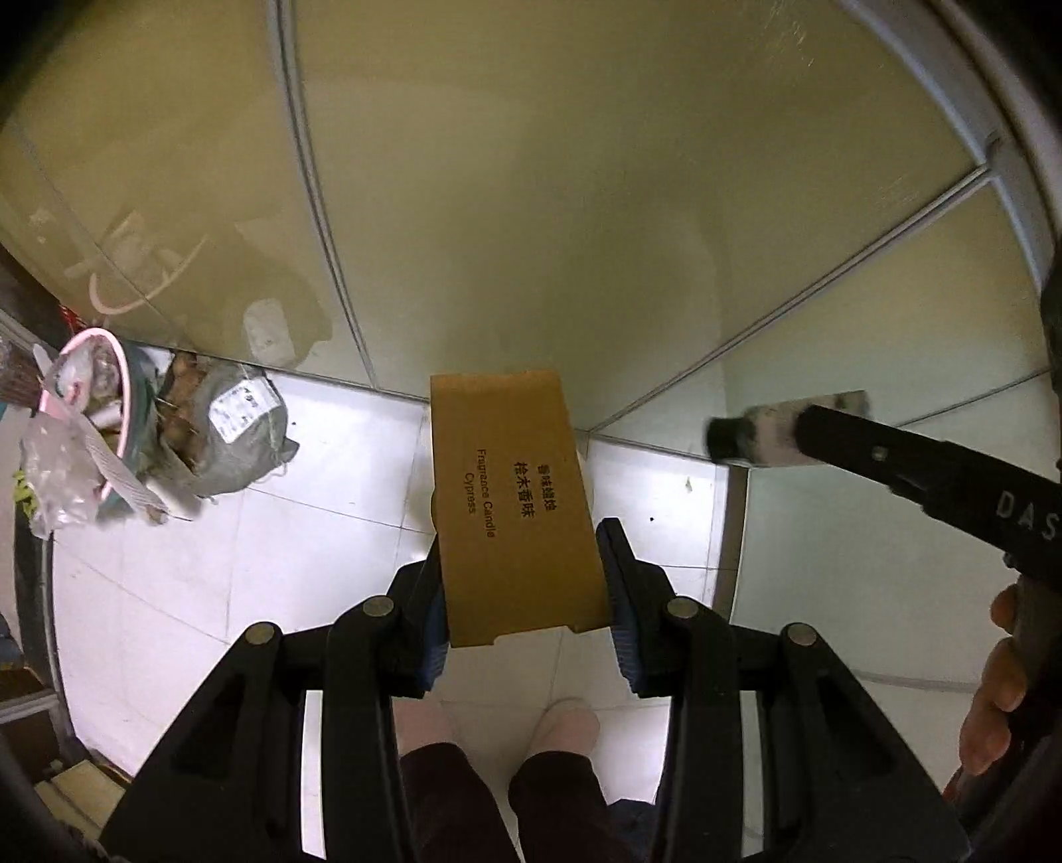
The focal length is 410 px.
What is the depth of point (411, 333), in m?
0.446
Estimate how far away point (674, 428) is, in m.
0.627
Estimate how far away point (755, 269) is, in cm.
25.1
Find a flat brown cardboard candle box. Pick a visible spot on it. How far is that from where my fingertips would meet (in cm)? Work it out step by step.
Where the fingertips would meet: at (531, 534), depth ≈ 13.1 cm
Flat brown cardboard candle box: at (512, 505), depth ≈ 10.3 cm
Forward = object depth - fingertip depth = 10.3 - 13.1 = -2.8 cm
Right of the fingertips ≈ -0.5 cm
Down from the fingertips ≈ -1.5 cm
Straight-line distance = √(forward² + right² + down²) = √((-2.8)² + (-0.5)² + (-1.5)²) = 3.2 cm
